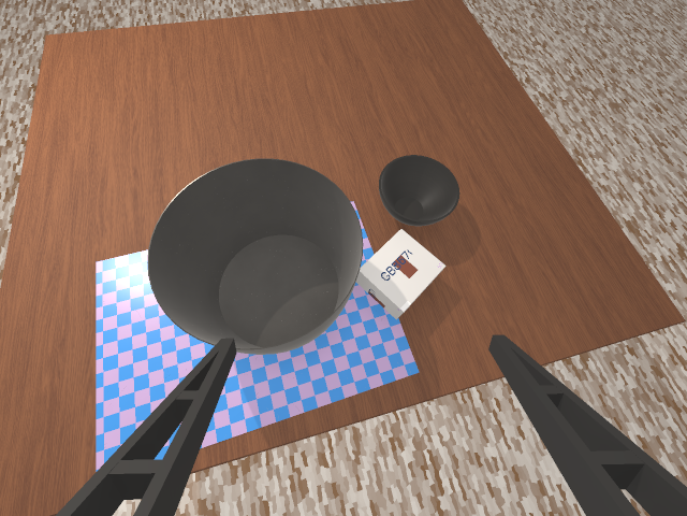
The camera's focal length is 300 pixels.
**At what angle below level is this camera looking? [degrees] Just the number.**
66

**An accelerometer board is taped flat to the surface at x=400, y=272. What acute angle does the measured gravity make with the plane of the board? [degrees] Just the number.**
90

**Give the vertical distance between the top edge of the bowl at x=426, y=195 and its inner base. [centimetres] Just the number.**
6.1

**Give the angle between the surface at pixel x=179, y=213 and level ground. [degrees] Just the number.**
89

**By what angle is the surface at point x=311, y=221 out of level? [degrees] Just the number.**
80

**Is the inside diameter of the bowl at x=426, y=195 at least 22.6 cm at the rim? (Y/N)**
N

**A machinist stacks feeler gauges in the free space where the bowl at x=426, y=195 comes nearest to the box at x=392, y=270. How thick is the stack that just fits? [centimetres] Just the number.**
1.1

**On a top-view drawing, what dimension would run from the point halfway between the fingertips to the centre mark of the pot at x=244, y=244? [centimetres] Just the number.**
14.8

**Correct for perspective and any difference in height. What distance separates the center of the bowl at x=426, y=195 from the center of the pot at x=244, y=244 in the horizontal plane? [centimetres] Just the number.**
24.8

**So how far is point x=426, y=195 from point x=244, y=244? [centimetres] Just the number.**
30.6

